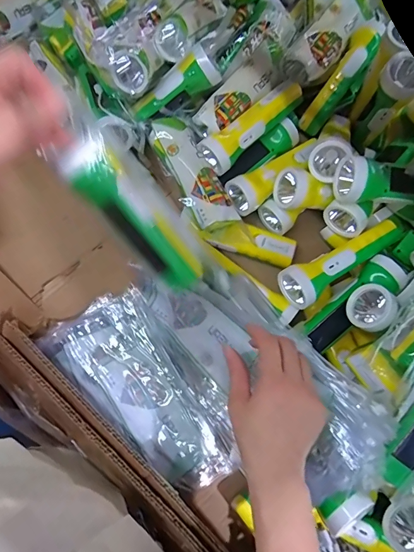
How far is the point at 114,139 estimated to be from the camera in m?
0.51

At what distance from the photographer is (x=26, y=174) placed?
0.51 m

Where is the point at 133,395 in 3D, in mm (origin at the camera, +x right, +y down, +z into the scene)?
(-97, 156, 485)

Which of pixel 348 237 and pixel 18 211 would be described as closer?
pixel 348 237

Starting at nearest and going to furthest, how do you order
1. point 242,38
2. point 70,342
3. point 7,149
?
point 7,149
point 70,342
point 242,38

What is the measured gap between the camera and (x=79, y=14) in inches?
20.30

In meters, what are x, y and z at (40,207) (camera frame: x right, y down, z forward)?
(-0.248, -0.102, 0.550)

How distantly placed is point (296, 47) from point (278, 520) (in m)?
0.55

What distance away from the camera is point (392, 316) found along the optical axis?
395mm

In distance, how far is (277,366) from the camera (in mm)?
325

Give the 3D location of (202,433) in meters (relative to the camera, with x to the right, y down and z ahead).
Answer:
(-0.005, 0.205, 0.482)

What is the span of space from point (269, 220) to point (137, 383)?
0.29 m

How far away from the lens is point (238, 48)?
0.57 meters

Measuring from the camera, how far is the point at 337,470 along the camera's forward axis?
365 millimetres

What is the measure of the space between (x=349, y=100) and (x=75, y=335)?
0.52m

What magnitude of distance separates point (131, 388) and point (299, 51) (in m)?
0.51

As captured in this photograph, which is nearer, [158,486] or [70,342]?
[158,486]

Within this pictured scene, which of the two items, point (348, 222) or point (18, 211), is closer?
point (348, 222)

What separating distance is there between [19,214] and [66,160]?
11.14 inches

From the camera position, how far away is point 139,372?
0.49 metres

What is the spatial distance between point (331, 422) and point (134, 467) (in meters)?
0.21

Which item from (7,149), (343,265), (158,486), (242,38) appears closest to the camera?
(7,149)

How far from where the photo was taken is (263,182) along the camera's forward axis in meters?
0.51
